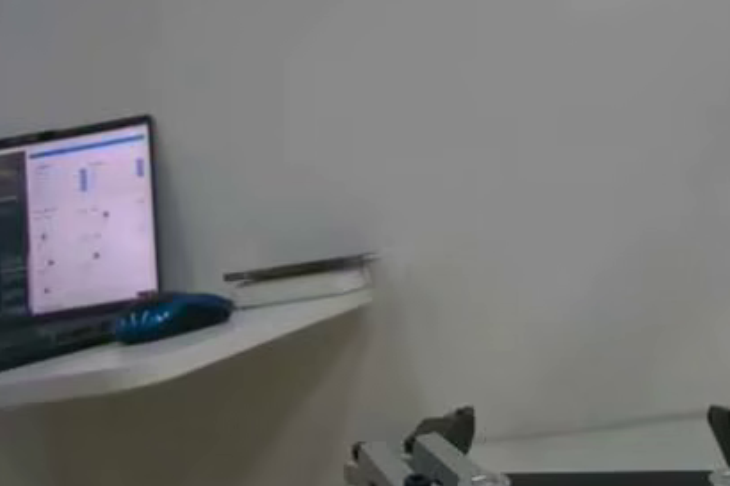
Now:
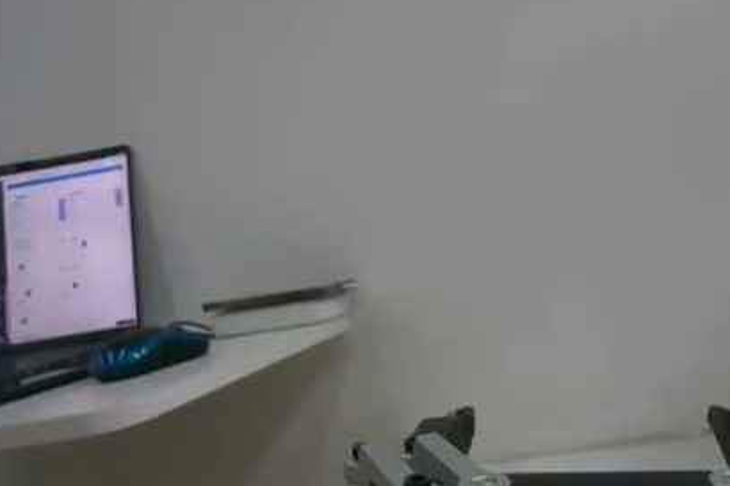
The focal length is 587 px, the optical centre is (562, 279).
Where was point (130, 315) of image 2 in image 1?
[151, 286]
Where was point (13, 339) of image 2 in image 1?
[35, 308]
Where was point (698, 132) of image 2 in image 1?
[728, 103]
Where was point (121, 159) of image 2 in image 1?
[143, 129]
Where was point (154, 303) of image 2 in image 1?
[174, 274]
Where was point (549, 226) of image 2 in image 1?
[573, 199]
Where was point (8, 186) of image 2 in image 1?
[30, 155]
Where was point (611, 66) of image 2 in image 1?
[639, 35]
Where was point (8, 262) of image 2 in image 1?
[30, 232]
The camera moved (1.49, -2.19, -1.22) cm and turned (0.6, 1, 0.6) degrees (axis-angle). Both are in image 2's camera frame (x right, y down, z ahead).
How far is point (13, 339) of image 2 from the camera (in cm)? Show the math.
In image 1: (35, 308)
Lens distortion: too large to triangulate
Depth ≈ 67.5 cm
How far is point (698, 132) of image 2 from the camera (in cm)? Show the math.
In image 1: (728, 103)
Lens distortion: small
Corrected for the turn = (728, 103) rotated by (-0.6, -1, -0.6) degrees = (715, 109)
Parallax in y = 109 - 132 = -23 px
Pixels from centre = 109 - 279 = -170 px
Depth = (focal length · move down - pixels from centre · move ahead) / parallax = (587 · (-2.19) - (-170) · (-1.22)) / (-23) = (-1285.53 - 207.4) / (-23) = -1492.93 / (-23) = 64.9 cm
